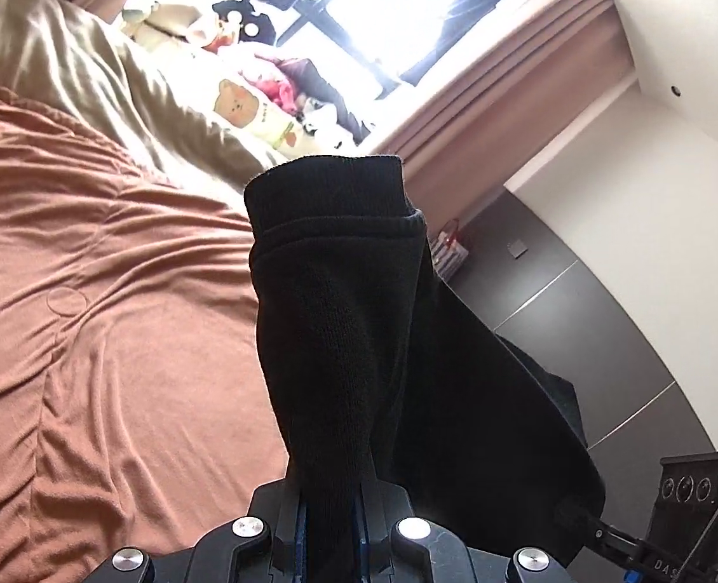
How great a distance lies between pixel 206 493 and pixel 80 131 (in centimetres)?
68.7

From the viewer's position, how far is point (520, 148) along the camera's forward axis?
5.853 feet

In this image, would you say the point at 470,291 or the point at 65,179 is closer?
the point at 65,179

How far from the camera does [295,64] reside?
1.476m

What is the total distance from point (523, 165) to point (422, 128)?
0.801m

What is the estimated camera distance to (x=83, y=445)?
0.908 feet

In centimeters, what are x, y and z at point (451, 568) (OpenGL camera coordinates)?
(1.9, -5.1, -5.9)

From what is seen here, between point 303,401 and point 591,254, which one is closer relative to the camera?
point 303,401

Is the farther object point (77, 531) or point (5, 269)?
point (5, 269)

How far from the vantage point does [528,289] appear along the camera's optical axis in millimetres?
1720

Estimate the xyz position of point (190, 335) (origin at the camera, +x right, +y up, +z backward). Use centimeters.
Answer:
(-23.8, -5.8, -51.8)

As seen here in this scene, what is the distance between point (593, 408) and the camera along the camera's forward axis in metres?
1.337

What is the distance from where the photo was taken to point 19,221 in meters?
0.381

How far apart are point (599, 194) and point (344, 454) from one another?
205.1cm

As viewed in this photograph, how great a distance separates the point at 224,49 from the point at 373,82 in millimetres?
973

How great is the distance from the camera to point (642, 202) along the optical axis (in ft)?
4.912

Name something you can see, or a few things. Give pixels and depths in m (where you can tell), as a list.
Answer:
- beige duvet [83,68]: 0.598 m
- black knit garment [344,322]

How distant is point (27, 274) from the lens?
1.171 feet
